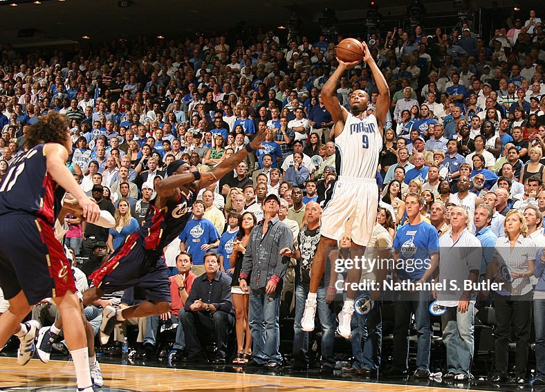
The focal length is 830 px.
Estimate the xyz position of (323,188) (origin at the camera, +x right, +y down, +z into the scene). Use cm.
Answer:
(76, -11, 1243)

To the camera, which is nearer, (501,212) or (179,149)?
(501,212)

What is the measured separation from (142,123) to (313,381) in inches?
408

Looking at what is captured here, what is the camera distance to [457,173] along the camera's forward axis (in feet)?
38.8

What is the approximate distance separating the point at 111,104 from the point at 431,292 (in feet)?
37.4

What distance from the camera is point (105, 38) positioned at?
84.4ft

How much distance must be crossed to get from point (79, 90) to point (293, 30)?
5463mm

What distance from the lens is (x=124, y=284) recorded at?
7302mm

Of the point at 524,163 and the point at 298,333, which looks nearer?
the point at 298,333

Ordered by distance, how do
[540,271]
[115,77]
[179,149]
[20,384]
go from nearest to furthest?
[20,384]
[540,271]
[179,149]
[115,77]

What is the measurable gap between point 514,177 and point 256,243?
3943mm

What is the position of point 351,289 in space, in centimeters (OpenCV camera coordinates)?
(87, 103, 918)

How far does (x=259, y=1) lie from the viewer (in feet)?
68.5

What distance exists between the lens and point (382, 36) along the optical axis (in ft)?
66.6

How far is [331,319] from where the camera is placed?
954 cm

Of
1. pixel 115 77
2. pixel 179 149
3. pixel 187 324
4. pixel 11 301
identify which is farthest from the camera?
pixel 115 77

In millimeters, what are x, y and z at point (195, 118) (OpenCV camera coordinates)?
(-1510, -1517, 16178)

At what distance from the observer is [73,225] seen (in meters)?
12.5

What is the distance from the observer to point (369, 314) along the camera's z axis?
9287 millimetres

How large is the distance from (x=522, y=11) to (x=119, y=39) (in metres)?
11.9

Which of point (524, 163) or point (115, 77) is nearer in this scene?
point (524, 163)

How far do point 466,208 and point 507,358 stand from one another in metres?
1.93

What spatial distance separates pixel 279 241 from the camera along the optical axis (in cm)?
978
